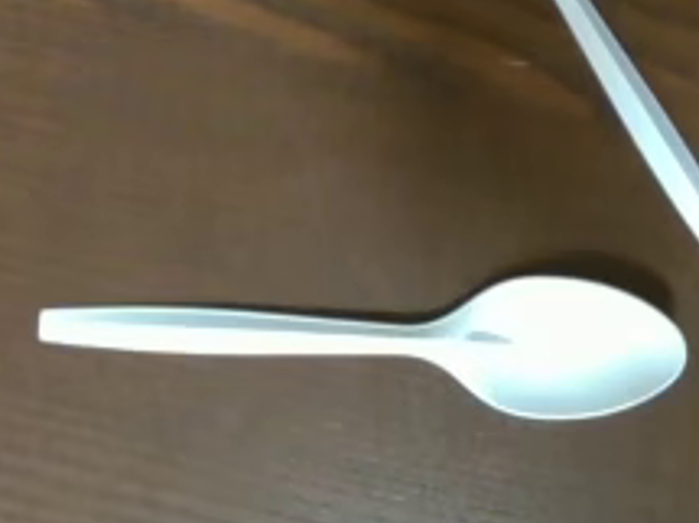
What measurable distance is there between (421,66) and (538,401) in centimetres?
9.6

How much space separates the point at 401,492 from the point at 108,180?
11.3 centimetres

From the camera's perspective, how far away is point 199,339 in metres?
0.295

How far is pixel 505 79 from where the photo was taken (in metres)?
0.291

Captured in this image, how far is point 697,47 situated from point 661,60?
0.036 feet

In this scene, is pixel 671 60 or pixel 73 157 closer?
pixel 671 60

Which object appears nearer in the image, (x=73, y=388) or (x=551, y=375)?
(x=551, y=375)

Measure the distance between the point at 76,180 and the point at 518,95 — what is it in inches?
4.69

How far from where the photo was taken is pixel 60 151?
12.05 inches

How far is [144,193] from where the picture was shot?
0.991 feet

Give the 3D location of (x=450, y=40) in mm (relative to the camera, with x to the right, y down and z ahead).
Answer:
(28, -60, 293)

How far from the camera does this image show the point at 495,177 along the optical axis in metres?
0.289

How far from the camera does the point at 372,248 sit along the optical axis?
0.292m

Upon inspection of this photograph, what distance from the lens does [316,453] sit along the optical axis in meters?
0.291

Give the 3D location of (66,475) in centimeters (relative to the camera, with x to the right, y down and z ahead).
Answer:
(-7.1, 5.7, 29.9)

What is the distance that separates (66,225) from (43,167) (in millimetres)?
17

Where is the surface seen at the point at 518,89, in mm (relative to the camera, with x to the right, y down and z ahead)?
(47, -47, 290)

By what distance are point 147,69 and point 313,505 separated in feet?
0.407

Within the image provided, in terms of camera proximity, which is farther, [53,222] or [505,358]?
[53,222]

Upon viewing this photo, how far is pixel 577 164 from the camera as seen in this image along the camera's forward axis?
0.286 m

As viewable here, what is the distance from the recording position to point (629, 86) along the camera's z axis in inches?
11.17
